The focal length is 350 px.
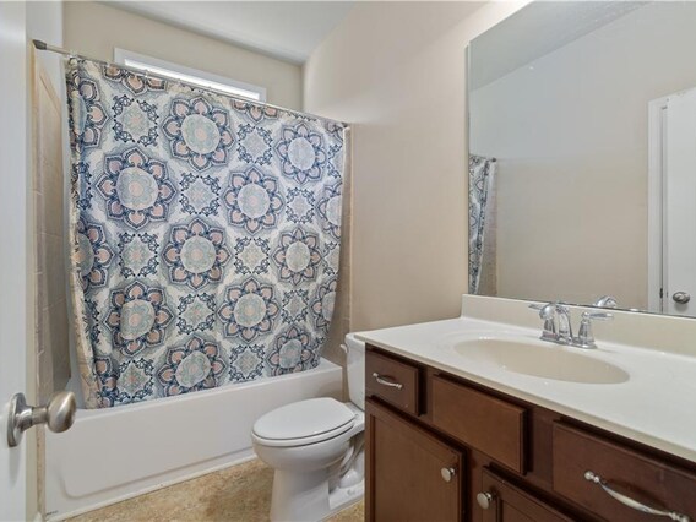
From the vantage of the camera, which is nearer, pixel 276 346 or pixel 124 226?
pixel 124 226

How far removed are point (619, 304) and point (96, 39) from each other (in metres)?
2.99

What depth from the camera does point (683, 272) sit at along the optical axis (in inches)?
34.6

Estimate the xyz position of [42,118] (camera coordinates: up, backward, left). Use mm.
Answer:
(590, -1482, 1261)

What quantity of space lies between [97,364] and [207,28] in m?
2.20

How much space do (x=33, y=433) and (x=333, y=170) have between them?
1.86 m

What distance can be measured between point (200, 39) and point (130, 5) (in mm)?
417

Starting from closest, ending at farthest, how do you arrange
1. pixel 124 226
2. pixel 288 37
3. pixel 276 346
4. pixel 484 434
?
pixel 484 434
pixel 124 226
pixel 276 346
pixel 288 37

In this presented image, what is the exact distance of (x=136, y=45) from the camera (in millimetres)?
2274

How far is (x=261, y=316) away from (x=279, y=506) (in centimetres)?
91

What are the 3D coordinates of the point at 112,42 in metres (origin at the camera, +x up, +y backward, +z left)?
(1.35, -2.20, 1.46)

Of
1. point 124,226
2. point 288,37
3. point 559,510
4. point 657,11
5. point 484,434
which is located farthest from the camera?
point 288,37

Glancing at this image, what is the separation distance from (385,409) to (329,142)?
164cm

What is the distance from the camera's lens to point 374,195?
2.00m

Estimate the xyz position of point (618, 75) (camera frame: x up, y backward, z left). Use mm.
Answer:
(549, -997, -801)

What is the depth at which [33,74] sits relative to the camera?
4.50ft

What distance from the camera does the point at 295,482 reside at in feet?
4.62

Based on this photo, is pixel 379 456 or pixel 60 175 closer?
pixel 379 456

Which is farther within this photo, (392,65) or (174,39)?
(174,39)

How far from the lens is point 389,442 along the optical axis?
1024 millimetres

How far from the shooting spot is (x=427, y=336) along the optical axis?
1.11 metres

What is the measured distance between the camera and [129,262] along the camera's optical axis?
1637 mm

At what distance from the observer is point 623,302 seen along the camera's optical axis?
0.98 metres
